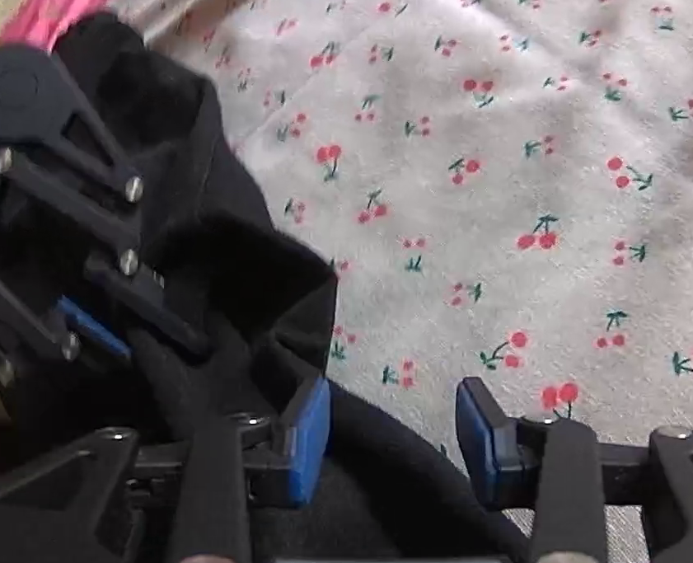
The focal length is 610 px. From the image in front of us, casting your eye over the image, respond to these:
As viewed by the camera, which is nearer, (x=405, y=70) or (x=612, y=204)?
(x=612, y=204)

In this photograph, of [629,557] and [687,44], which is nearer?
[629,557]

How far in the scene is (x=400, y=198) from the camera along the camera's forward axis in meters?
0.26

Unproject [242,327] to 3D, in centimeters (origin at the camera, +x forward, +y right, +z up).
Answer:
(23.0, -3.9, -1.8)

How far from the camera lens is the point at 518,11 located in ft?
0.86

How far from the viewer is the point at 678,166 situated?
0.649 ft

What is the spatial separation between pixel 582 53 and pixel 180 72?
217 mm

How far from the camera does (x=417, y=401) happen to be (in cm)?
21.3

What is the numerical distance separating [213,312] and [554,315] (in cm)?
12.8

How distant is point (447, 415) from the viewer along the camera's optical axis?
0.20 m

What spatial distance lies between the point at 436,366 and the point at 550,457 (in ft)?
0.43

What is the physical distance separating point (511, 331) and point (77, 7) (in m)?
0.55

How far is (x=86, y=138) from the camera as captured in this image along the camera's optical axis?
21.6 cm

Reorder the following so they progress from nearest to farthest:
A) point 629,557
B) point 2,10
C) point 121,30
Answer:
point 629,557 < point 121,30 < point 2,10

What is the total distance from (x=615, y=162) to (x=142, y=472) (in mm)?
197

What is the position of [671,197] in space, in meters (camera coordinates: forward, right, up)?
(0.196, 0.116, 0.029)

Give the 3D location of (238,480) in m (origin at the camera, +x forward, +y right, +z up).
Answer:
(0.078, -0.014, -0.026)

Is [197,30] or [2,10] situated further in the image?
[2,10]

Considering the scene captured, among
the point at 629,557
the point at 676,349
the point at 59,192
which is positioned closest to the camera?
the point at 629,557

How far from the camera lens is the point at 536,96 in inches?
9.34

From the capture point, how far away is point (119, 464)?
81 millimetres

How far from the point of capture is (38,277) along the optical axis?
22.7 cm

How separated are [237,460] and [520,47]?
234 mm
